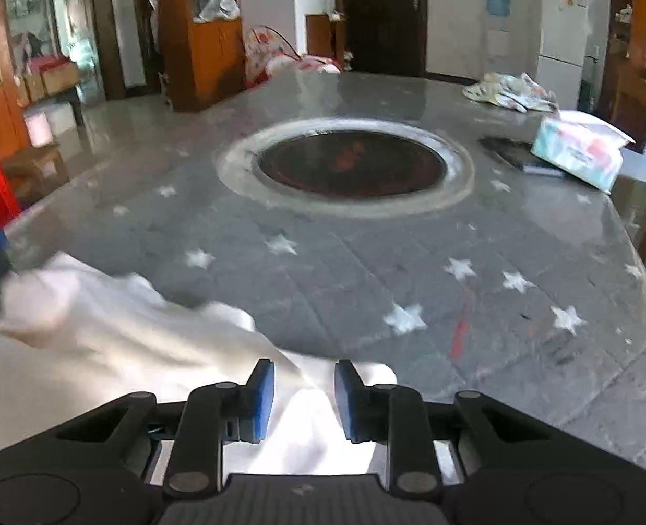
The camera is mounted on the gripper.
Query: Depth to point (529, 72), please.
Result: 3.221 m, roughly.
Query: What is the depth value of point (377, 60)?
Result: 4.017 m.
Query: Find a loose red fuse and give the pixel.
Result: I don't see any loose red fuse in this image.
